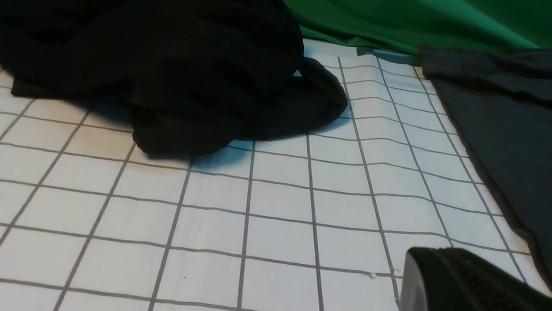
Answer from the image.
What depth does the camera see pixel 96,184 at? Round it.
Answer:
~33cm
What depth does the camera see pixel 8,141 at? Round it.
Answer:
~36cm
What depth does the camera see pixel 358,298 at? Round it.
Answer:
~29cm
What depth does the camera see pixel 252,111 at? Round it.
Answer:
~39cm
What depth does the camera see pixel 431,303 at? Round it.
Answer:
~9cm
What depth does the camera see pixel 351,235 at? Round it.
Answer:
~33cm
